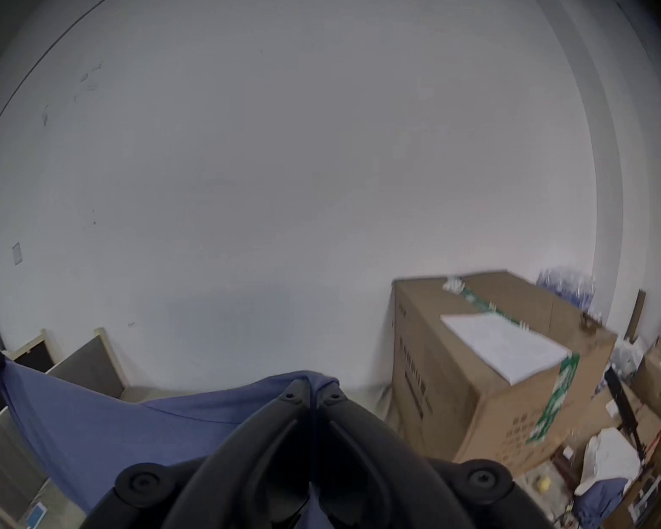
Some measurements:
What's the camera depth reading for pixel [473, 248], in metres? Return JSON.
Answer:
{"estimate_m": 0.895}
What's the camera depth reading for pixel [349, 207], in metres? Return JSON.
Answer:
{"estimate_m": 0.848}
What's the camera depth reading for pixel [405, 109], in metres? Return JSON.
Answer:
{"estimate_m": 0.767}
What's the camera depth reading for pixel [293, 360], in metres? Return JSON.
Answer:
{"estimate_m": 0.980}
What's the camera depth reading for pixel [287, 162], in metres? Return JSON.
Answer:
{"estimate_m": 0.803}
What's the camera depth reading for pixel [241, 237], in metres? Return JSON.
Answer:
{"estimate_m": 0.856}
I'd like the distance from the camera to pixel [137, 105]. (Unit: metres) Return JSON.
Answer:
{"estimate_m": 0.686}
